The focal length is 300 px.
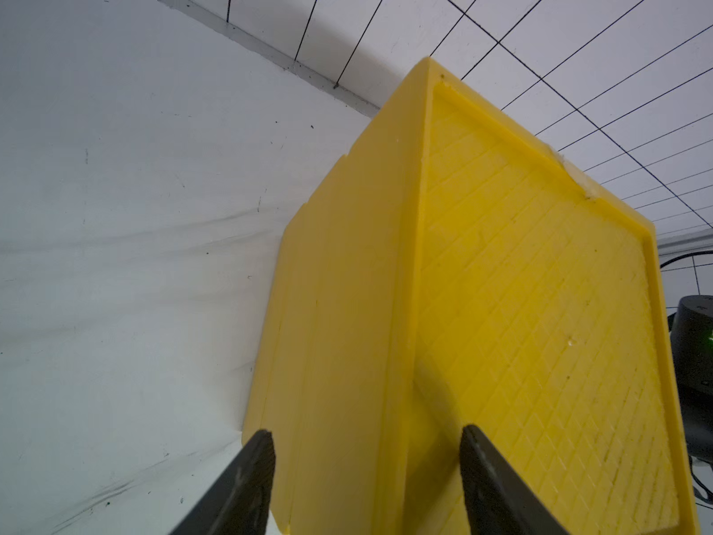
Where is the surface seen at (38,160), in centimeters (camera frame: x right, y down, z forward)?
(-24.0, -7.6, 22.9)

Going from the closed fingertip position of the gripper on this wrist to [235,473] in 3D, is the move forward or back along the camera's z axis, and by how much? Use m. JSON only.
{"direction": "back", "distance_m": 0.021}

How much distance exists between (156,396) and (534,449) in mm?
258

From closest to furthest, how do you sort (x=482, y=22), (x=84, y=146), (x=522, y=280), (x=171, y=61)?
(x=522, y=280), (x=84, y=146), (x=171, y=61), (x=482, y=22)

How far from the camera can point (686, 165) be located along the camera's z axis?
466mm

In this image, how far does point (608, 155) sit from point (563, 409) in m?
0.508

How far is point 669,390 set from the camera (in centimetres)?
17.4

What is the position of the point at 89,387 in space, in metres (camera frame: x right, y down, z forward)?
(-0.194, 0.081, 0.219)

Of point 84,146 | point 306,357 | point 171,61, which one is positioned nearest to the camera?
point 306,357

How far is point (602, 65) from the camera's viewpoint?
343 mm

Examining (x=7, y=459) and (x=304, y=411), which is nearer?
(x=304, y=411)

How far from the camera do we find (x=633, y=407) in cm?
15.6

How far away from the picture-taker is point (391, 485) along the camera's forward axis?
0.080 metres

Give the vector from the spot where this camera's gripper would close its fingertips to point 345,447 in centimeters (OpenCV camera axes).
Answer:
(-0.5, 0.7, 0.8)

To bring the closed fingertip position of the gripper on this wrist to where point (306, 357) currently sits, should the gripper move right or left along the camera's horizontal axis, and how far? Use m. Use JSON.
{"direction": "left", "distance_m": 0.027}

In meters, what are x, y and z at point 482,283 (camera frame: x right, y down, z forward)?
(0.049, 0.006, 0.118)

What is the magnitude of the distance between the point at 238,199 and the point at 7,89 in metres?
0.172

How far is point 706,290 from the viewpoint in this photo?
2.053 ft

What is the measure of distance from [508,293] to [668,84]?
0.439 metres

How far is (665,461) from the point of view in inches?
6.40

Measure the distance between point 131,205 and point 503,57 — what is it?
41.2 centimetres

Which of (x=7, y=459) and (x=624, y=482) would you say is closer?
(x=624, y=482)

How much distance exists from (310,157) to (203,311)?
7.49 inches

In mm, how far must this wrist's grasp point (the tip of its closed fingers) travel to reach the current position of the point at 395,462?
16

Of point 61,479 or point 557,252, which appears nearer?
point 557,252

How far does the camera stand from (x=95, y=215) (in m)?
0.239

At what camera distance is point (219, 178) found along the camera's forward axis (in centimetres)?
29.0
